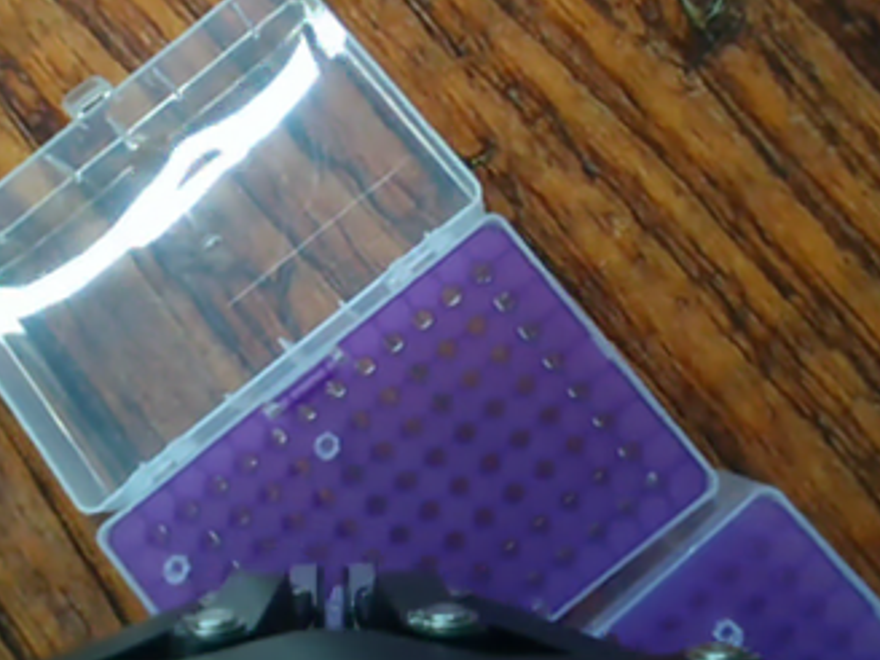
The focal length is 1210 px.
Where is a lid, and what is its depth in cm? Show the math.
Location: (146, 275)
Endpoints: (3, 391), (380, 68)
Apparent size = sqrt((380 - 3)^2 + (391 - 68)^2) = 496 px
Actual size ≈ 13.6 cm
Depth = focal length * actual size / apparent size = 1210 * 13.6 / 496 = 33.2 cm
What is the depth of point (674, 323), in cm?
32.4
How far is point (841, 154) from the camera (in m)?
0.324
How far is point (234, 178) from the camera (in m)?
0.333
